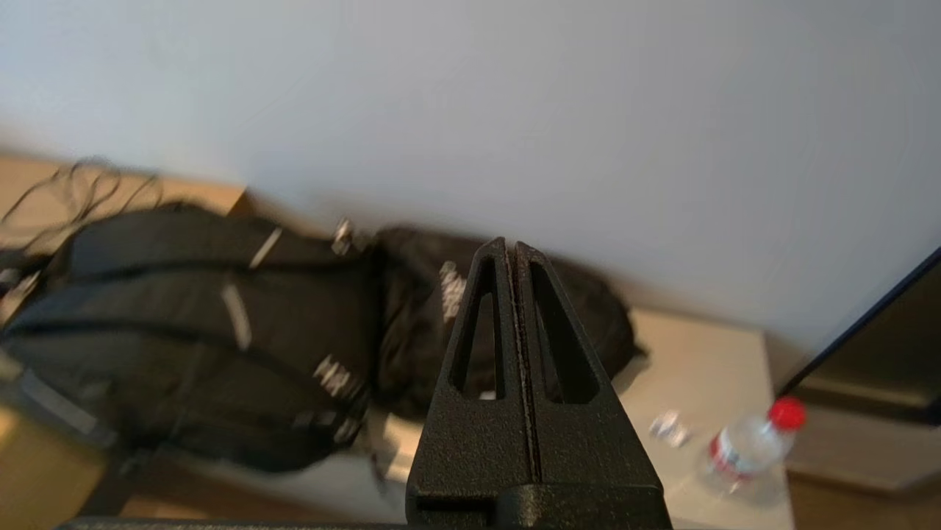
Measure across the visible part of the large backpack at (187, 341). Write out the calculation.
Physical size ≈ 29.8 cm
Edges: (173, 445), (207, 211)
Size in pixels = √((207 − 173)² + (445 − 211)²) = 236 px
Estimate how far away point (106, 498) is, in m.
1.122
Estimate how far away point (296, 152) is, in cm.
71.7
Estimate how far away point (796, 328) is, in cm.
77.9
